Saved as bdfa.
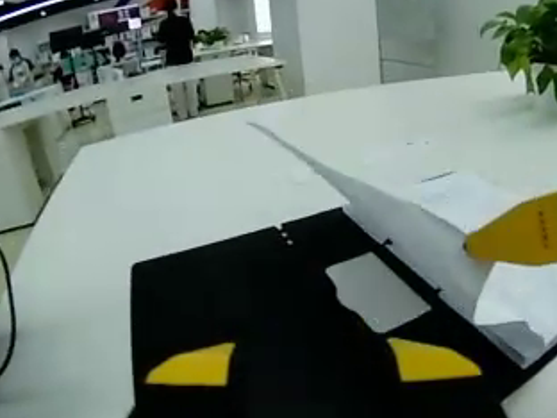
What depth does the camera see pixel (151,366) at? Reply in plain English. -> Around 285 millimetres.
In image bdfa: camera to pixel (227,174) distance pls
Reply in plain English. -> 644 millimetres, roughly.
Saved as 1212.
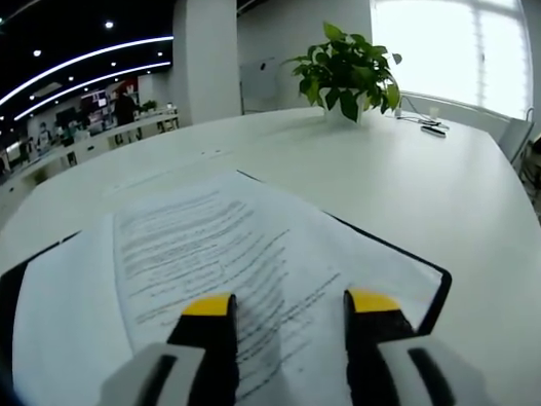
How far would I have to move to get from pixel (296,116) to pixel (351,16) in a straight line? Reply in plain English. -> Roughly 2035 millimetres.
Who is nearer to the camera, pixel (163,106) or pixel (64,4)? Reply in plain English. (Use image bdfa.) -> Pixel (163,106).
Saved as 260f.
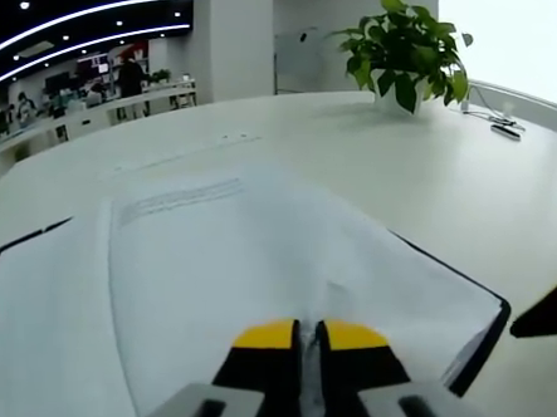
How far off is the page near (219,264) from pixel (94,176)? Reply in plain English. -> They're about 330 millimetres apart.
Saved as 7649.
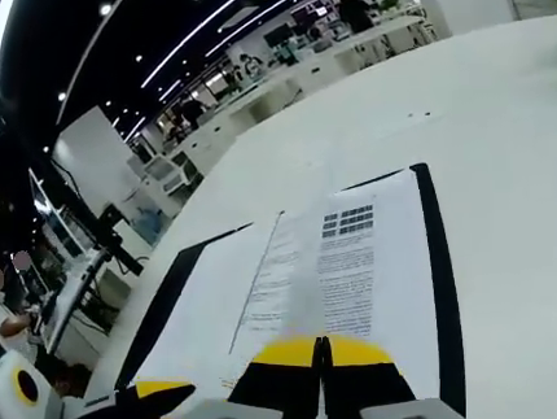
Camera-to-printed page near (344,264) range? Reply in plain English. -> Roughly 230 millimetres from the viewpoint.
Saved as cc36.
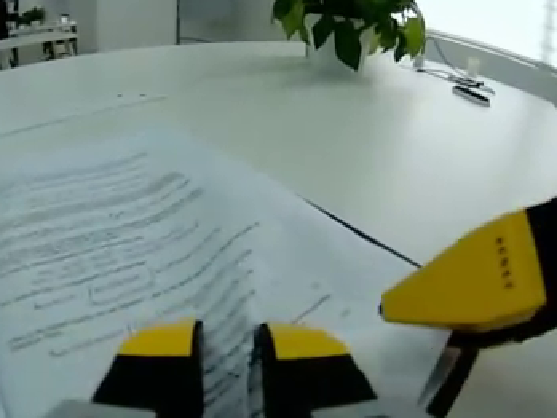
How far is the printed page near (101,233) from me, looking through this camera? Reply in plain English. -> Its depth is about 157 millimetres.
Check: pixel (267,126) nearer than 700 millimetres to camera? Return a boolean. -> true
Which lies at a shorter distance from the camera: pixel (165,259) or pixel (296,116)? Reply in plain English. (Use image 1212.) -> Closer: pixel (165,259)
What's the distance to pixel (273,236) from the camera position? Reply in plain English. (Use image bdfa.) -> Approximately 446 millimetres.
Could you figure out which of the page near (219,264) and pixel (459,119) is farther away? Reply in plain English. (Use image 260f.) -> I think pixel (459,119).
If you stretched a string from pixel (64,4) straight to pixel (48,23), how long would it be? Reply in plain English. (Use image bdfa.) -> approx 445 millimetres
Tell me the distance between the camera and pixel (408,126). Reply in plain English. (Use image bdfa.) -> 765 millimetres from the camera.
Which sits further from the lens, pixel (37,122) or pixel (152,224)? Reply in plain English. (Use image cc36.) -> Looks like pixel (37,122).
